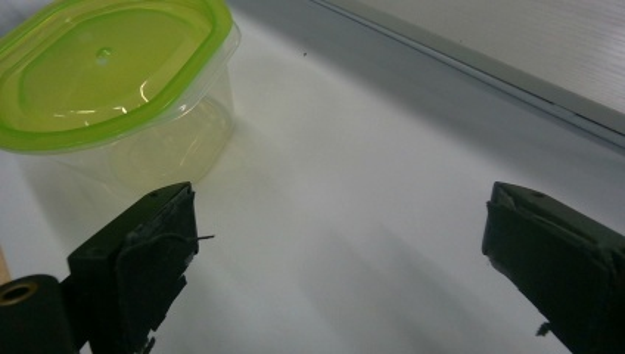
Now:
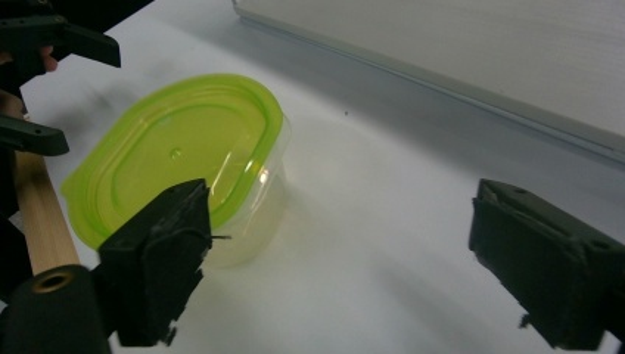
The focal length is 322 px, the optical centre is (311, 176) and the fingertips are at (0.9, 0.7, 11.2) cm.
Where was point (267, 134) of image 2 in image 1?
[212, 39]
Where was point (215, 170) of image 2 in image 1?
[149, 72]
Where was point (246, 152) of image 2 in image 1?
[187, 58]
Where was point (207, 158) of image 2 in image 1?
[141, 60]
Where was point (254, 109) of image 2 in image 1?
[201, 18]
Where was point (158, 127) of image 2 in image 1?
[88, 27]
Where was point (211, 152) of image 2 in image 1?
[147, 55]
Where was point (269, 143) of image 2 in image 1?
[213, 47]
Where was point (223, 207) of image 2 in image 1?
[148, 105]
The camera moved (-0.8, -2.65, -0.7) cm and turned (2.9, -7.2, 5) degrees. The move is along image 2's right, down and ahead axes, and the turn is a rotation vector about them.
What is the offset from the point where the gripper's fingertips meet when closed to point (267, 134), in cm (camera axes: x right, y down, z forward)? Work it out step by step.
In image 1: (212, 39)
Lens distortion: small
Without the rotation = (212, 39) rotated by (-2.9, 7.2, -5) degrees = (246, 69)
Disparity in y = 69 - 134 = -65 px
Pixels from centre = 69 - 176 = -107 px
Depth = (focal length * move down - pixels from centre * move ahead) / disparity = (322 * (-2.65) - (-107) * (-0.7)) / (-65) = (-853.3 - 74.9) / (-65) = -928.2 / (-65) = 14.3 cm
Right of the camera = (x - centre x) * depth / focal length = (267 - 311) * 14.3 / 322 = -2.0 cm
Down from the camera = (y - centre y) * depth / focal length = (134 - 176) * 14.3 / 322 = -1.9 cm
From the fingertips = (right, down, depth) - fingertips = (-2.0, -1.9, 14.3) - (0.9, 0.7, 11.2) = (-2.9, -2.6, 3.1) cm
Would closing now pinch that exact spot? no
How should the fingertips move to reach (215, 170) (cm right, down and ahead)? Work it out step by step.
In image 1: (149, 72)
Lens distortion: small
Without the rotation = (149, 72) rotated by (-2.9, 7.2, -5) degrees = (192, 106)
Disparity in y = 106 - 170 = -64 px
Pixels from centre = 106 - 176 = -70 px
Depth = (focal length * move down - pixels from centre * move ahead) / disparity = (322 * (-2.65) - (-70) * (-0.7)) / (-64) = (-853.3 - 49) / (-64) = -902.3 / (-64) = 14.1 cm
Right of the camera = (x - centre x) * depth / focal length = (215 - 311) * 14.1 / 322 = -4.2 cm
Down from the camera = (y - centre y) * depth / focal length = (170 - 176) * 14.1 / 322 = -0.3 cm
From the fingertips = (right, down, depth) - fingertips = (-4.2, -0.3, 14.1) - (0.9, 0.7, 11.2) = (-5.1, -1.0, 2.9) cm
Would closing now pinch that exact spot? no
